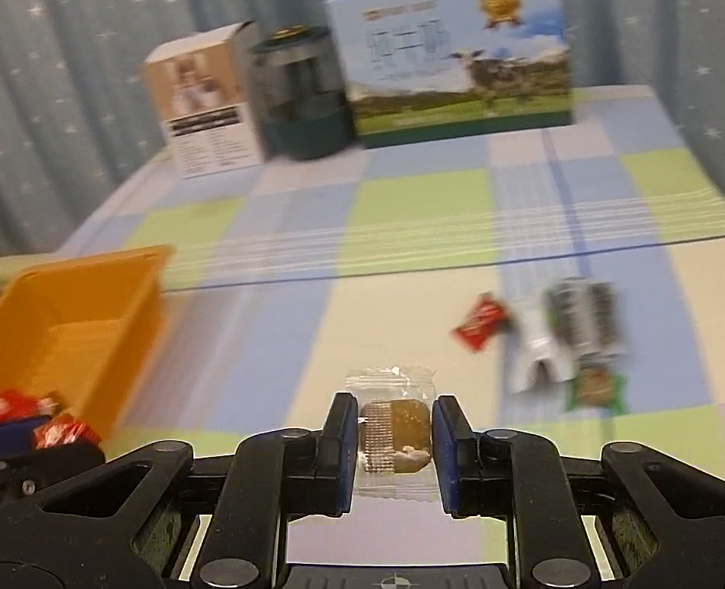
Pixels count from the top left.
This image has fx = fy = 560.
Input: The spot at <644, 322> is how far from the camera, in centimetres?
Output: 38.7 cm
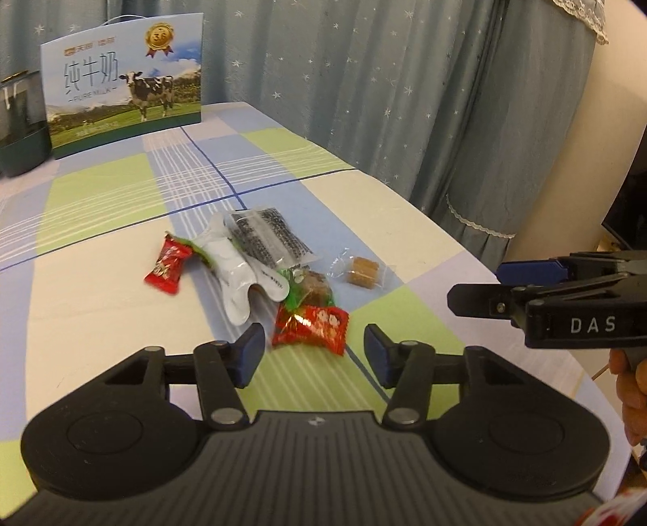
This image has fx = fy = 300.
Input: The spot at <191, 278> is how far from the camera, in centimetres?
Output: 21.1 cm
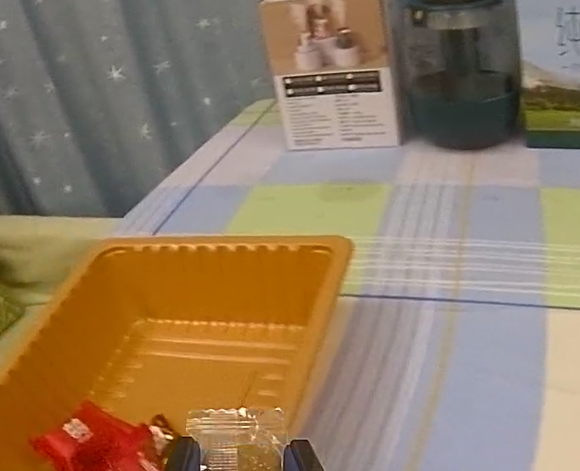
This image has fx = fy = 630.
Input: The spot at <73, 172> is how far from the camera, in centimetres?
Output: 125.3 cm
